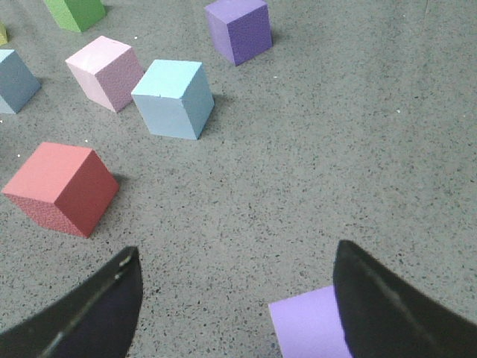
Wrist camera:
Sweeping a ruler's edge bottom-to-top across the picture, which object does it meet first, the light purple cube located at (239, 22) or the blue block located at (173, 98)? -> the blue block
If the photo were read like a map with north at the top, which of the blue block located at (173, 98) or the light purple cube located at (239, 22) would be further north? -> the light purple cube
